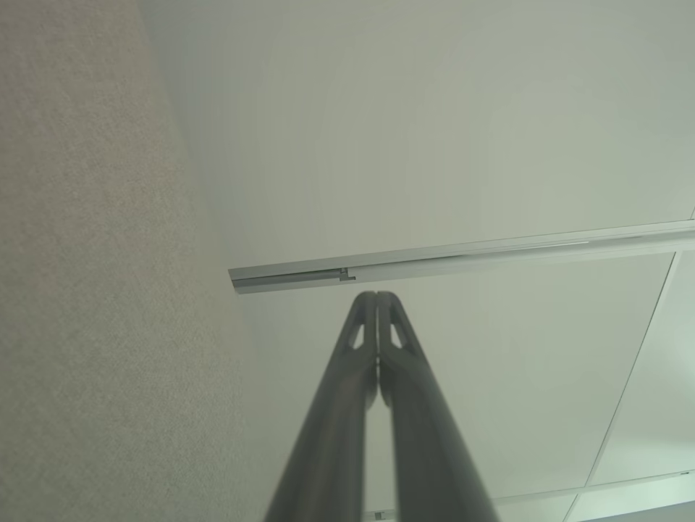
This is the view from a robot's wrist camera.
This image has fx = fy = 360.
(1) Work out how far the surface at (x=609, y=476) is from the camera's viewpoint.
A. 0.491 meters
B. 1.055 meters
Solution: B
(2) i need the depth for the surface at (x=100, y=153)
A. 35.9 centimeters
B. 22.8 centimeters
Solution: B
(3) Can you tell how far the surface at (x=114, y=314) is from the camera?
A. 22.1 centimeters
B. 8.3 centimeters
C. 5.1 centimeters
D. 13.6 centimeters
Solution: A
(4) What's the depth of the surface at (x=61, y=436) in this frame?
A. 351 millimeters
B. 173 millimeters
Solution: B
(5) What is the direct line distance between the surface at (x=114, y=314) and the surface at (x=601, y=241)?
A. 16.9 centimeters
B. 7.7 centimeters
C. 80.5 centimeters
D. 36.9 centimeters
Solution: C
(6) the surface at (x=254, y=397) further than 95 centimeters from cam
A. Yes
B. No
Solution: B
